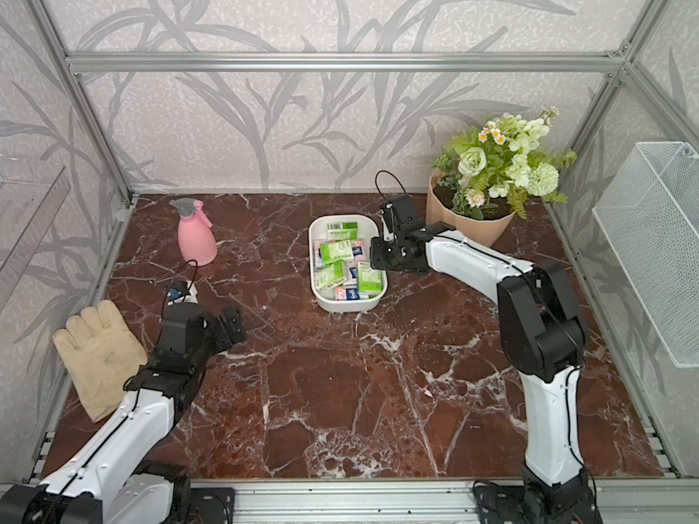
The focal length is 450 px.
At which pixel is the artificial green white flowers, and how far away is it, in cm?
(485, 164), 89.8 cm
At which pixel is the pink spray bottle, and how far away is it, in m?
(195, 234), 1.007 m
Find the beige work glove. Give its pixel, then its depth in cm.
(97, 349), 93.3 cm
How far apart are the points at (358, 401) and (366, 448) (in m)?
0.086
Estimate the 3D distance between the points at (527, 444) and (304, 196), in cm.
77.9
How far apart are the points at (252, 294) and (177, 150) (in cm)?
43.9
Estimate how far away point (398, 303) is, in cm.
101.0
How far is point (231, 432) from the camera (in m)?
0.836
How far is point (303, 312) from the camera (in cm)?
99.9
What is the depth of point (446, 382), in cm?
89.7
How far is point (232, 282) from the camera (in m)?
1.049
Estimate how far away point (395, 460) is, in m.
0.804
